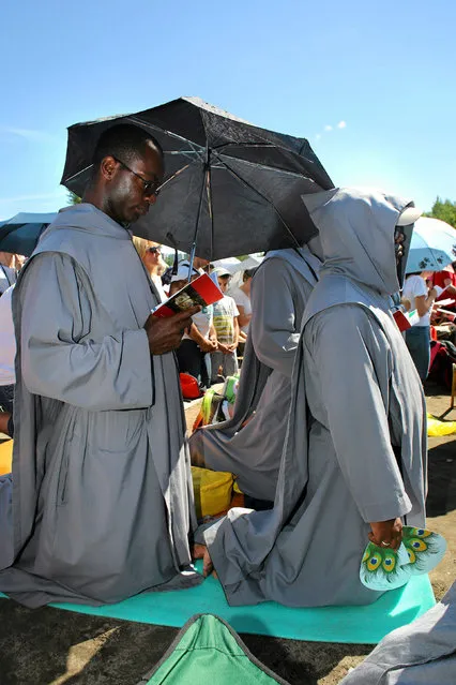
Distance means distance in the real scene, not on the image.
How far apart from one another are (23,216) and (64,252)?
5.93 meters

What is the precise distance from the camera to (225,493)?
12.7 ft

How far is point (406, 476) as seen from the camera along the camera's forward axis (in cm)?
258

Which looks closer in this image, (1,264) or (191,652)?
(191,652)

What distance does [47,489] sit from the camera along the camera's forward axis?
2.91 m

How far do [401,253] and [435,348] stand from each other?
6.73 metres

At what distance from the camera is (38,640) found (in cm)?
265

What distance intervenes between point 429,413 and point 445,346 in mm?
1097

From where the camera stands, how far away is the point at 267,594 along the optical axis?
285 centimetres

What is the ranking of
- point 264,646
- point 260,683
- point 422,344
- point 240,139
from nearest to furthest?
point 260,683, point 264,646, point 240,139, point 422,344

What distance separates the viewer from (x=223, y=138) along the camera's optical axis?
324 cm

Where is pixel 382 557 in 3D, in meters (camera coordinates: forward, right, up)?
(2.43, 0.64, -0.89)

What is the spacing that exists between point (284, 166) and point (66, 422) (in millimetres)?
1891

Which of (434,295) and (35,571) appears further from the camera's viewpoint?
(434,295)

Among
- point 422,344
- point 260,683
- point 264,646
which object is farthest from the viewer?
point 422,344

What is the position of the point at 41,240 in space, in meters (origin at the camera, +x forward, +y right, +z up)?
(2.81, -0.89, 0.49)

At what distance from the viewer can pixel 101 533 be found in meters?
2.80

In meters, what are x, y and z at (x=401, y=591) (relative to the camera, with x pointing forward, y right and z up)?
(2.96, 0.88, -1.25)

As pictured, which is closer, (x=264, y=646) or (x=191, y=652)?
(x=191, y=652)

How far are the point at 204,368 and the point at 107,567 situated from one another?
5.54 meters

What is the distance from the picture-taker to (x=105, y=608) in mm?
2838

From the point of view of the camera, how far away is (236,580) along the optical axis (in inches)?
113

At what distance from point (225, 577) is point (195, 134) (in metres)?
2.33
